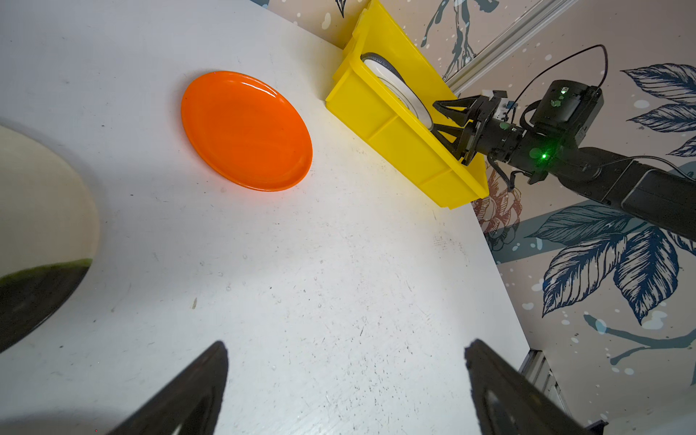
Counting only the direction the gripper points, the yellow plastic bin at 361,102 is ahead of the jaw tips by 0.359 m.
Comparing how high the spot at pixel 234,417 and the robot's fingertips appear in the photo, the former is lower.
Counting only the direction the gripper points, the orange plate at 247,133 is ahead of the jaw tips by 0.245 m.
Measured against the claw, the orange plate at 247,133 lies left.
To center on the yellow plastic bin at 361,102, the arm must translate right.
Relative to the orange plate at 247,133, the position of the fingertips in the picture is lower.
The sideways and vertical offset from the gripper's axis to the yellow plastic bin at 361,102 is 0.024 m to the right and 0.059 m up.
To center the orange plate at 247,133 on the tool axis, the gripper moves 0.120 m to the left and 0.034 m up.
